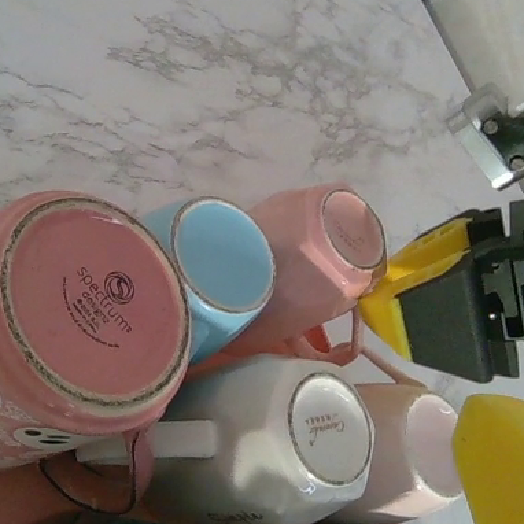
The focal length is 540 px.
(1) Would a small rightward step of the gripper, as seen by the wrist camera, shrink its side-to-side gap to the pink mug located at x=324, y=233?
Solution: yes
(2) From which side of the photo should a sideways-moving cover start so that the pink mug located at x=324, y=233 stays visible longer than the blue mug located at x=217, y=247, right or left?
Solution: left
